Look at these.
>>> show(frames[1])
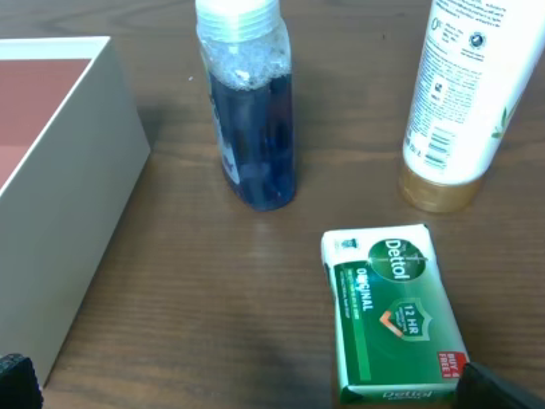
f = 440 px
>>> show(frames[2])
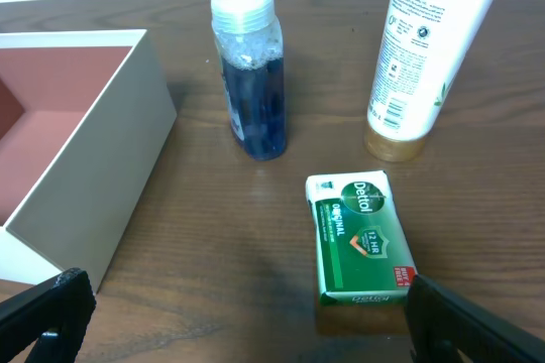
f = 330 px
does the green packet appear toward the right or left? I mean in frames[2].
right

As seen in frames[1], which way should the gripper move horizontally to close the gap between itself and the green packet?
right

